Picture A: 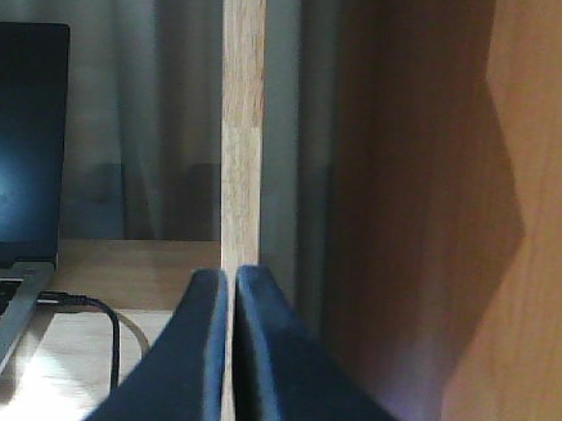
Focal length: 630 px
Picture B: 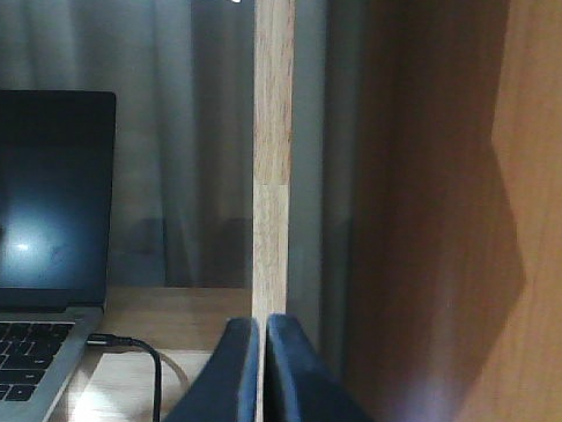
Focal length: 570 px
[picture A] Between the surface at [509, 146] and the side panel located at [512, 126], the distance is 0.01 metres.
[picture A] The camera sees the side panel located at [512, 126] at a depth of 0.35 metres.
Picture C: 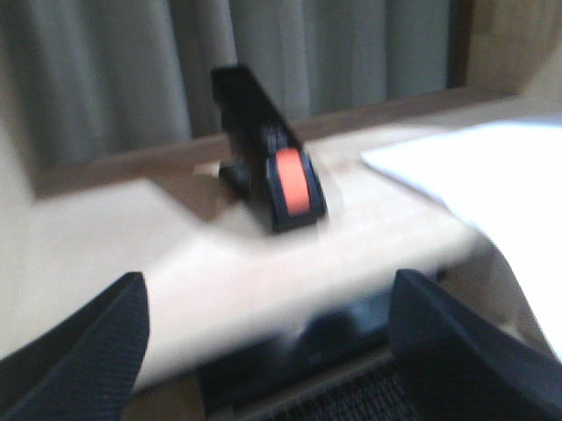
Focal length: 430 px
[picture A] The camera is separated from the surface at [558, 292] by 0.36 metres.
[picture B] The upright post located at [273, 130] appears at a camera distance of 0.27 metres.
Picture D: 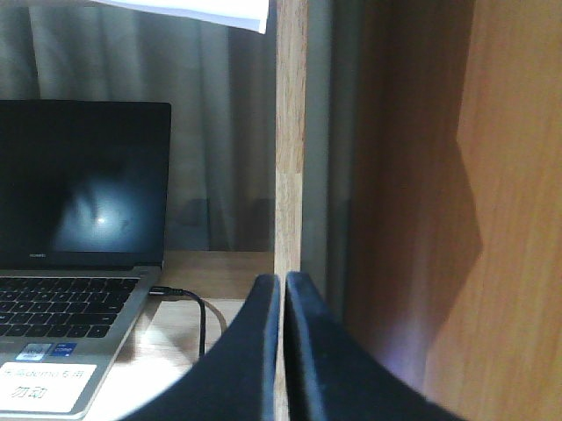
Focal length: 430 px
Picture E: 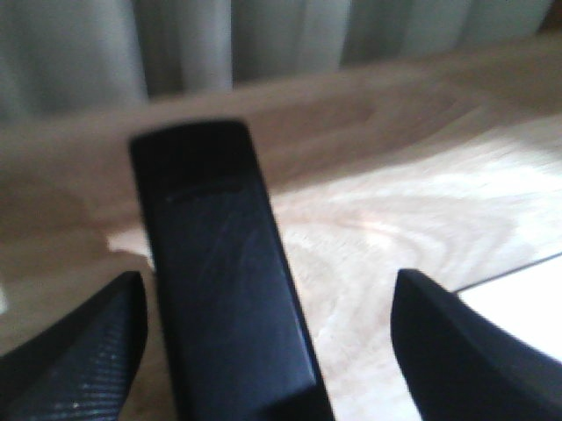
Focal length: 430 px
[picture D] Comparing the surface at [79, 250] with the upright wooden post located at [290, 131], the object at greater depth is the surface at [79, 250].
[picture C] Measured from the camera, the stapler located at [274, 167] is 0.27 metres away.
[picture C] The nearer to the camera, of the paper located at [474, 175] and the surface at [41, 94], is the paper located at [474, 175].
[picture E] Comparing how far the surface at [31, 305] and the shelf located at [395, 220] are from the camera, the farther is the shelf located at [395, 220].
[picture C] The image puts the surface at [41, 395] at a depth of 0.07 metres.
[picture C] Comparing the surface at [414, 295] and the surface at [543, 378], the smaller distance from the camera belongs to the surface at [543, 378].
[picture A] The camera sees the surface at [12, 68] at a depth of 0.54 metres.
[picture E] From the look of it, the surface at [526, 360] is 0.08 metres from the camera.
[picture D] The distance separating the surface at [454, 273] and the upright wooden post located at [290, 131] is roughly 0.22 metres.
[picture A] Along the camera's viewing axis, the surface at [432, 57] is 0.48 metres out.
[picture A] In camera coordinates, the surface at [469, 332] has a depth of 0.44 metres.
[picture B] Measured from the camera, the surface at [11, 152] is 0.55 metres away.
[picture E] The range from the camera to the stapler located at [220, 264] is 0.13 metres.
